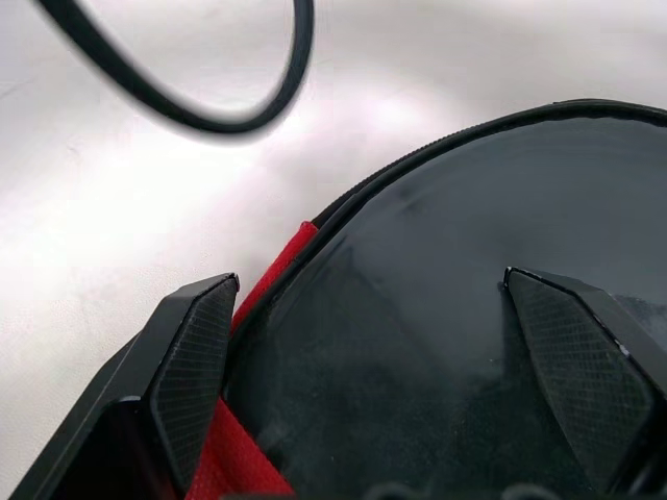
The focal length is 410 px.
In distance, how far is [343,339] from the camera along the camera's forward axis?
9.7 cm

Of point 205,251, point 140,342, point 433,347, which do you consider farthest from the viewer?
point 205,251

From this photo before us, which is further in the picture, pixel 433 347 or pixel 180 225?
pixel 180 225

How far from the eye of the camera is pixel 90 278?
13.1 centimetres

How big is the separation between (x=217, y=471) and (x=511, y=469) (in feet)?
0.196

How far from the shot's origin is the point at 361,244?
0.354 ft

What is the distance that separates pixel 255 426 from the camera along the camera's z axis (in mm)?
89

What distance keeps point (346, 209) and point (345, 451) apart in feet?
0.195

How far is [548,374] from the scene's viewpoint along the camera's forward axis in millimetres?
82

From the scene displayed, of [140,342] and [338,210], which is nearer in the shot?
[140,342]

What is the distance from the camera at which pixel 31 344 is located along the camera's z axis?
11.9cm

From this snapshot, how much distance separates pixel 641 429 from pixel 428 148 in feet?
0.275

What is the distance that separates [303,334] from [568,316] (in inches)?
2.17

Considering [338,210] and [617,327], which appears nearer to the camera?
[617,327]

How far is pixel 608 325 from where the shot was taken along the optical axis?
69mm

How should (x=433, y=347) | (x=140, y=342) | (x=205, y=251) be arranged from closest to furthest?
(x=140, y=342)
(x=433, y=347)
(x=205, y=251)

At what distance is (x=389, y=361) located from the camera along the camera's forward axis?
95 millimetres

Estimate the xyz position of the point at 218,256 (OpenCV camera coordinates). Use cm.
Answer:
(-3.4, 0.2, 13.2)

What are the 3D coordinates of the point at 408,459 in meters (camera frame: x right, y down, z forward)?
(0.017, 0.043, 0.085)

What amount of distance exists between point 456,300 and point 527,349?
0.78 inches

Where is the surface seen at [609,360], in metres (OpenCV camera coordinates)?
(0.047, 0.018, 0.067)

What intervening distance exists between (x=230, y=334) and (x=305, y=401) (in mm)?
23

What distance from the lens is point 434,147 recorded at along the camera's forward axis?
0.395 ft
